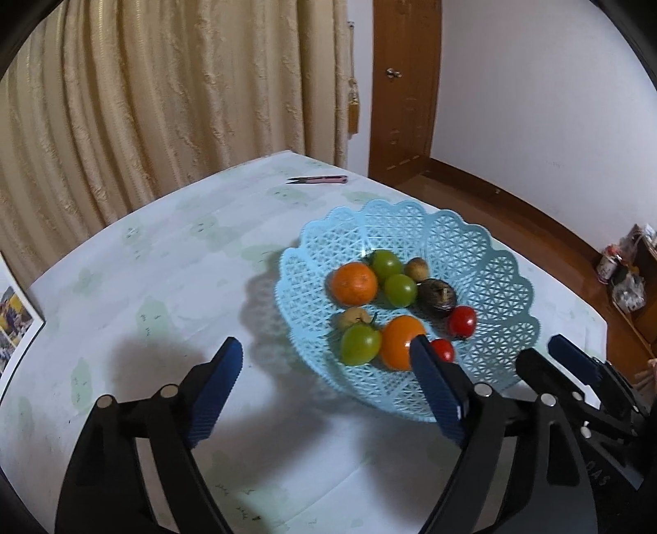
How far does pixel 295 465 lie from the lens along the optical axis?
133 millimetres

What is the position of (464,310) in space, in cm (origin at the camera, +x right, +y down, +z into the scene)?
(11.6, 3.2, 18.7)

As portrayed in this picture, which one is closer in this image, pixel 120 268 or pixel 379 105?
pixel 120 268

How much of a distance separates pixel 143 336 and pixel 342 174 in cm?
39.9

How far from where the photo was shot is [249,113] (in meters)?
0.775

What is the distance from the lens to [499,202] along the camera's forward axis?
1922 millimetres

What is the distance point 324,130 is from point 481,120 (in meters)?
1.696

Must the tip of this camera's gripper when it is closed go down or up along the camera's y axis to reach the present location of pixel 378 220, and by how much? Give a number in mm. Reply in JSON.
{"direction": "up", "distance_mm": 88}

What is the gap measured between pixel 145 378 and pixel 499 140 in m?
2.538

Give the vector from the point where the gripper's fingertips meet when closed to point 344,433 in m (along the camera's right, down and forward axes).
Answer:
(0.014, 0.078, 0.020)

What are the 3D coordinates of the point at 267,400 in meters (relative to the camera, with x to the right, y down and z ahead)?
(-0.043, 0.096, 0.168)

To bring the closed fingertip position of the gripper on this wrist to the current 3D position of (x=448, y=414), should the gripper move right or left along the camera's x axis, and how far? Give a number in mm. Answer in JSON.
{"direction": "right", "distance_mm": 41}

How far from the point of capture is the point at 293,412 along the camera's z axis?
6.38 inches

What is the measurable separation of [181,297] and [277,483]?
20.3 cm

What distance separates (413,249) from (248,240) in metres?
0.195

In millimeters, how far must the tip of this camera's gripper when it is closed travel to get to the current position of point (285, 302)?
50

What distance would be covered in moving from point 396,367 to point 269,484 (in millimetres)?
124

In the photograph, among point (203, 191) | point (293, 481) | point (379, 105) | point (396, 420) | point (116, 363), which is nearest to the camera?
point (293, 481)

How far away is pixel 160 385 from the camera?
0.552 ft

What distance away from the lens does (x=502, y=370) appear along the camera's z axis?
136 mm

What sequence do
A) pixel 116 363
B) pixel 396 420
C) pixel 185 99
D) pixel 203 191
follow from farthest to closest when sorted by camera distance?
pixel 185 99 > pixel 203 191 > pixel 116 363 > pixel 396 420

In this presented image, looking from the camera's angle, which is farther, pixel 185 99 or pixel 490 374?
pixel 185 99

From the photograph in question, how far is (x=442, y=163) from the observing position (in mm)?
2164

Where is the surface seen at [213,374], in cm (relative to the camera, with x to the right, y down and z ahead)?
(-3.9, 3.6, 7.8)

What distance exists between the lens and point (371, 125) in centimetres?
138.6

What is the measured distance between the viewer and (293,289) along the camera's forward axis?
7.46 inches

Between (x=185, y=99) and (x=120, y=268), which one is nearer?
(x=120, y=268)
